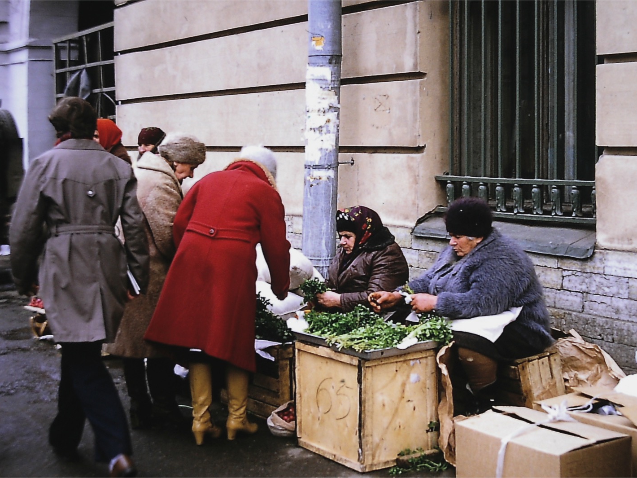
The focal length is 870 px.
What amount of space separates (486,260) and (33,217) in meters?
2.24

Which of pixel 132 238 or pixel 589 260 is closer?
pixel 132 238

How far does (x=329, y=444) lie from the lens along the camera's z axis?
4414 mm

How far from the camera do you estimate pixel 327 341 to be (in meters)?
4.38

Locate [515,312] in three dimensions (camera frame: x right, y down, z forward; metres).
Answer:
(1.01, 0.38, 4.47)

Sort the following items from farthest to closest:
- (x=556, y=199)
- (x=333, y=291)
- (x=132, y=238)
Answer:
(x=556, y=199), (x=333, y=291), (x=132, y=238)

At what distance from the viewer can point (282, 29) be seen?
8070 millimetres

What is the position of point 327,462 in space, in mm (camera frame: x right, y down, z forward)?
(47, 1130, 4391)

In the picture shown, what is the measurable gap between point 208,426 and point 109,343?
0.70 metres

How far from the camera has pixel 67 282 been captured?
405 cm

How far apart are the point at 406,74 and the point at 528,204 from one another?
57.1 inches

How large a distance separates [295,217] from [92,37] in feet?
21.6

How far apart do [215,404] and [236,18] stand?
4.55 meters

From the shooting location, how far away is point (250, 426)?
482cm

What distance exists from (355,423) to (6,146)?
7964mm

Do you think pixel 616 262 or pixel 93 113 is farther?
pixel 616 262

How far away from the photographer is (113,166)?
13.9 feet

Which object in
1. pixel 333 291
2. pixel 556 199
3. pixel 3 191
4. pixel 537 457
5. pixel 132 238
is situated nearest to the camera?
pixel 537 457

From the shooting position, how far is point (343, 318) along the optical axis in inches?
183

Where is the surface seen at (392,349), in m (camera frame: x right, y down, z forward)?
(0.36, 0.53, 4.20)

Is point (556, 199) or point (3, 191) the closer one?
point (556, 199)

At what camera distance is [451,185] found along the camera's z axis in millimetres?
6896

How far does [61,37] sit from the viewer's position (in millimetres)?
13828
